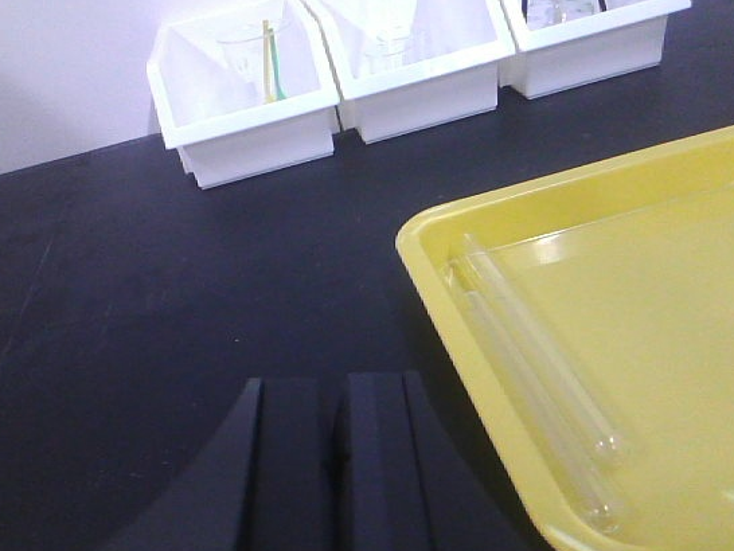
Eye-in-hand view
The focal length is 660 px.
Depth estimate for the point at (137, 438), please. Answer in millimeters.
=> About 344 millimeters from the camera.
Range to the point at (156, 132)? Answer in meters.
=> Around 0.771 meters.
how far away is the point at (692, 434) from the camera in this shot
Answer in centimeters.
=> The point at (692, 434) sits about 28.8 centimeters away.
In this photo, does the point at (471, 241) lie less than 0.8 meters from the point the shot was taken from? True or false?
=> True
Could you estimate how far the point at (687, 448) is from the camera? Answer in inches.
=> 11.1 inches.
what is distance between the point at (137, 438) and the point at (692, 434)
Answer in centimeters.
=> Close to 26.2 centimeters.
